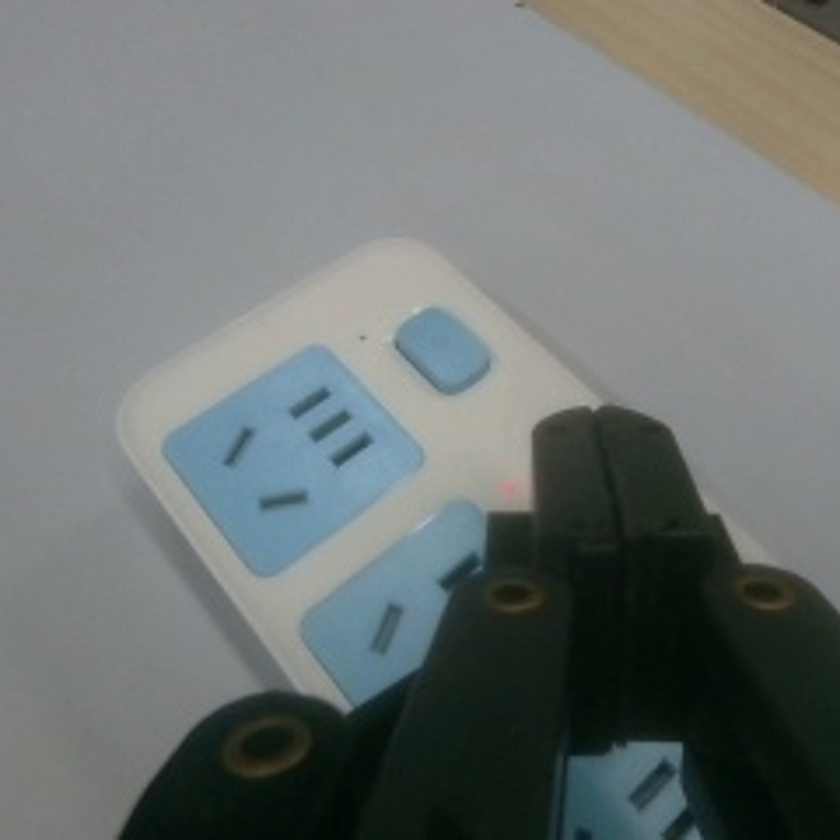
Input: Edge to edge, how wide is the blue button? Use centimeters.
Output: About 1.3 cm
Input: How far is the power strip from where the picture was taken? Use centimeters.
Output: About 13.2 cm
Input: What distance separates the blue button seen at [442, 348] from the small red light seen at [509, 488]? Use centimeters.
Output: About 3.0 cm
